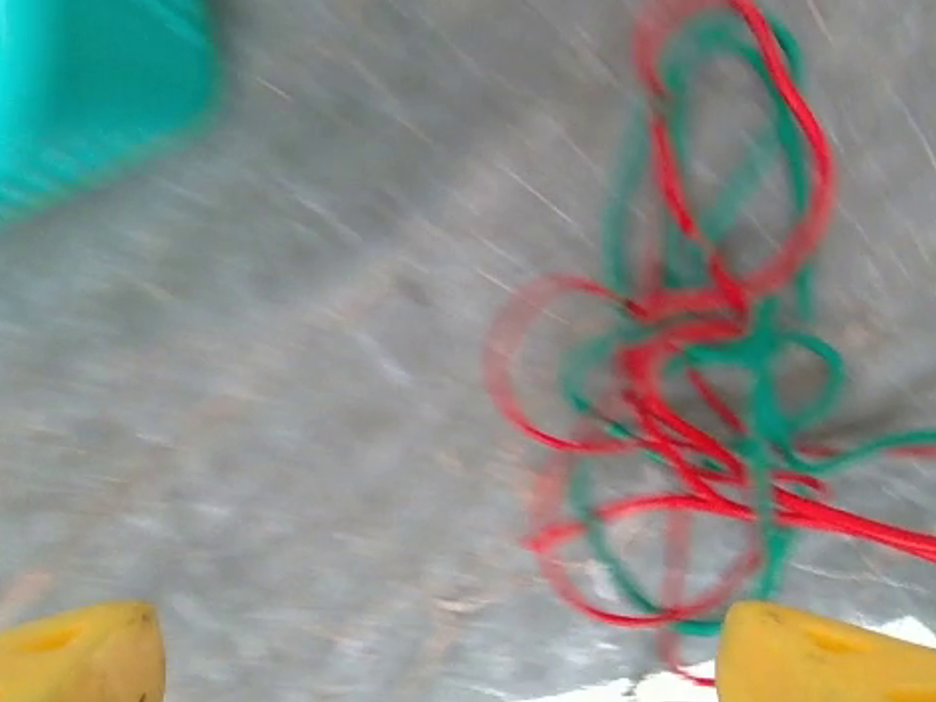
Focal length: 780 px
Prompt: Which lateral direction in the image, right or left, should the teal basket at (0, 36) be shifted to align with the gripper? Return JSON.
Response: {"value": "right"}

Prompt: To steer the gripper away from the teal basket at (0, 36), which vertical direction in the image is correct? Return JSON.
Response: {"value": "down"}

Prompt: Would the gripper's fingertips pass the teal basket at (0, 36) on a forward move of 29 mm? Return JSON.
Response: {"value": false}

